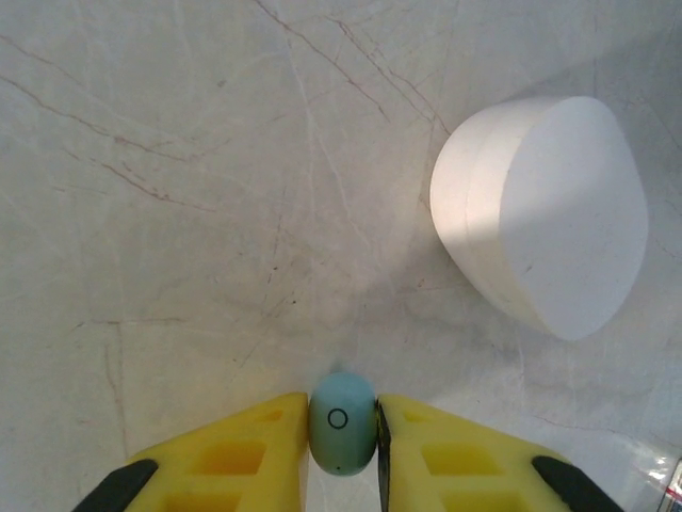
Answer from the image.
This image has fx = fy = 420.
The photo places point (x=499, y=73) at a depth of 3.8 in.
In this image, the depth of point (x=610, y=402) is roughly 6.6 in.
The camera is separated from point (x=331, y=431) by 3.4 in.
The photo places point (x=151, y=229) at a depth of 2.8 in.
Point (x=333, y=494) lies at roughly 4.3 in from the camera.
The 3D distance between point (x=610, y=402) and point (x=333, y=494) comes to 5.0 in.
